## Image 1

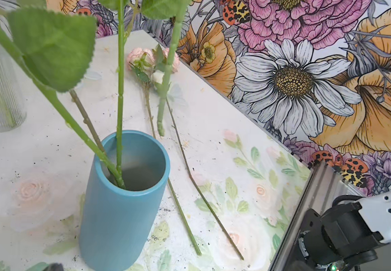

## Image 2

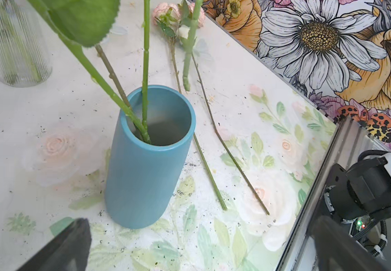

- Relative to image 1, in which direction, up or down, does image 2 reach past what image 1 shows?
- down
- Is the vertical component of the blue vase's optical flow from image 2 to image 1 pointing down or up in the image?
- down
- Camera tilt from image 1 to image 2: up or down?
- down
